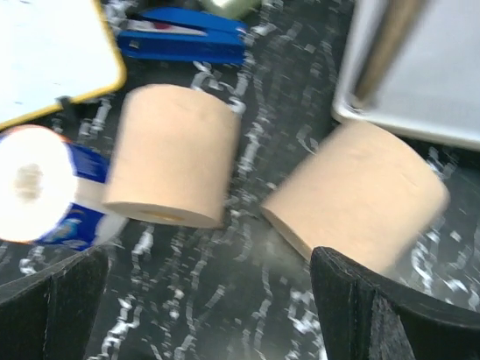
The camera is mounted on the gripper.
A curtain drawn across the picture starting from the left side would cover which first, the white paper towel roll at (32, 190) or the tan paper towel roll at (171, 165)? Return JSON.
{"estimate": "the white paper towel roll"}
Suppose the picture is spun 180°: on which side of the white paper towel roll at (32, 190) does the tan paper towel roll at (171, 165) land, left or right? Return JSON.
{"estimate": "left"}
